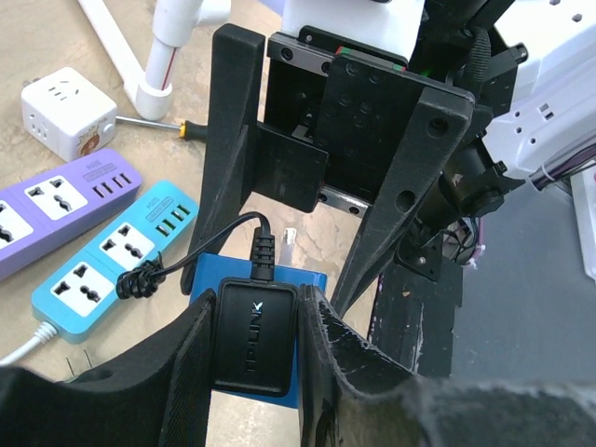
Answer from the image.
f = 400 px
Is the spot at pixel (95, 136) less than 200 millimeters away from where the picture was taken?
no
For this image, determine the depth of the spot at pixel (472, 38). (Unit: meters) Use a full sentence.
Looking through the camera, the spot at pixel (472, 38) is about 0.225 meters away.
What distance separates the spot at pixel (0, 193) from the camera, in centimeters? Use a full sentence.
The camera is separated from the spot at pixel (0, 193) by 28.5 centimeters.
